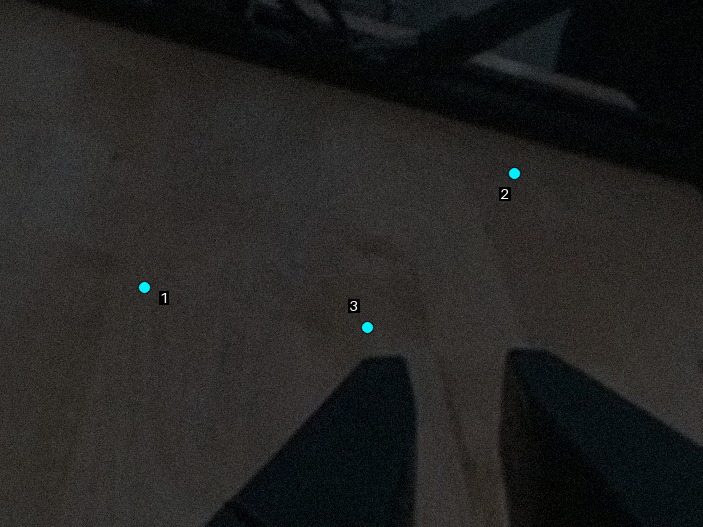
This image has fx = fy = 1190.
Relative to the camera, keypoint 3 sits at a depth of 51 cm.
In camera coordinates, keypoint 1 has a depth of 49 cm.
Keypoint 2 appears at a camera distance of 74 cm.
